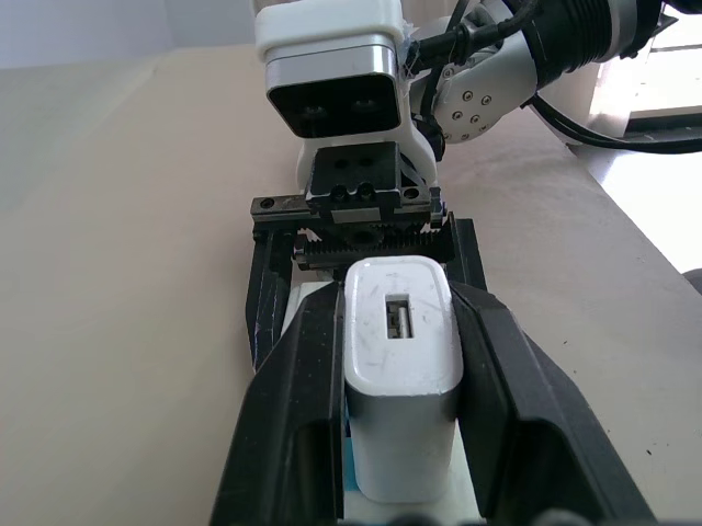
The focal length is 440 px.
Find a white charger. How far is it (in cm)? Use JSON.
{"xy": [400, 373], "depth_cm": 7.6}
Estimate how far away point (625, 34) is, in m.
0.218
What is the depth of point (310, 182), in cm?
16.2
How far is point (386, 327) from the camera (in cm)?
8.5
